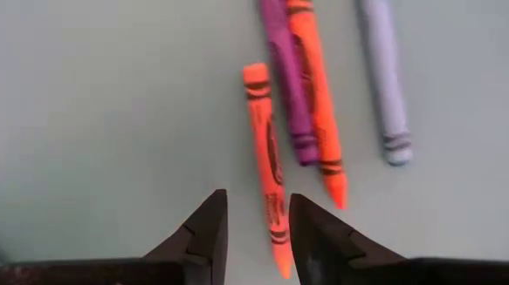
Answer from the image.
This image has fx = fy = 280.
To swap the places of the purple crayon located at 286,78 and the lilac crayon located at 384,78, which way in the image must the lilac crayon located at 384,78 move, left or right?
[1] left [2] right
Answer: 1
In the camera's view, which way would the purple crayon located at 286,78 need to slide to line up with the lilac crayon located at 384,78: left or right?
[1] right [2] left
Answer: 1
